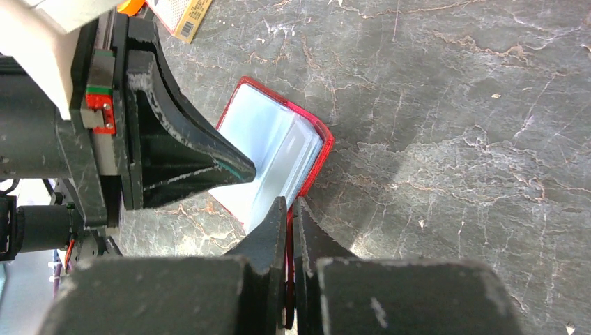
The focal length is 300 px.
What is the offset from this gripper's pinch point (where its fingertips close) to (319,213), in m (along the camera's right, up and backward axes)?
(0.019, -0.014, -0.056)

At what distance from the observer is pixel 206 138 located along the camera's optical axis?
0.584 ft

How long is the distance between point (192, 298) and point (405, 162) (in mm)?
162

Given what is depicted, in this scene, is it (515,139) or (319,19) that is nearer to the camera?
(515,139)

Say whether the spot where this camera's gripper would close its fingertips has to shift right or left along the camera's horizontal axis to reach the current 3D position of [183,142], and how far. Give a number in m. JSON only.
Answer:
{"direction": "left", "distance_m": 0.055}

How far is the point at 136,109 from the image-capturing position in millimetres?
125

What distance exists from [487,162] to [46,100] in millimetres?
204

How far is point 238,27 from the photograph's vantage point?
0.888 ft

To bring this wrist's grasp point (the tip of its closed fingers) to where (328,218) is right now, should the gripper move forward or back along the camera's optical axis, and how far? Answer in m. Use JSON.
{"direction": "forward", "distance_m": 0.051}

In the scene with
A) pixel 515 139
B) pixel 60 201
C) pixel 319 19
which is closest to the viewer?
pixel 515 139

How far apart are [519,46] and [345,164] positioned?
10.8 centimetres

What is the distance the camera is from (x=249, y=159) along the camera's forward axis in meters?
0.219

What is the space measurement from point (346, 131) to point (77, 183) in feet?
0.492

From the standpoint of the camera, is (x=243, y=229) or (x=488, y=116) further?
(x=243, y=229)

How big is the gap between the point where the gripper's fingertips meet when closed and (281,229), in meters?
0.050

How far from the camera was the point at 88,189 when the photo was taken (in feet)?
0.458

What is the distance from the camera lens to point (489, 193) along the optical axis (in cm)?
14.9

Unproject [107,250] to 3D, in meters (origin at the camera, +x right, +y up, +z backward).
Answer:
(-0.242, -0.106, -0.388)

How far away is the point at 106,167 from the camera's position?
13.7cm

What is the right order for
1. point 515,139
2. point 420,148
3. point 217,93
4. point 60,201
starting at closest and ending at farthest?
point 515,139, point 420,148, point 217,93, point 60,201

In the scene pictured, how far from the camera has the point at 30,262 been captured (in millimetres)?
560

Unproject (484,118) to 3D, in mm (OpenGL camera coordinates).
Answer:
(97, 26, -153)

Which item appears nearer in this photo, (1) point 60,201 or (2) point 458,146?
(2) point 458,146

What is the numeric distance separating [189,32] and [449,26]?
245mm

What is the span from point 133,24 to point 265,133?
0.362ft

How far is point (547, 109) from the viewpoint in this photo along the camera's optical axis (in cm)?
13.8

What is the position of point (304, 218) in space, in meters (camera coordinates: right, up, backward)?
(0.004, -0.018, -0.111)
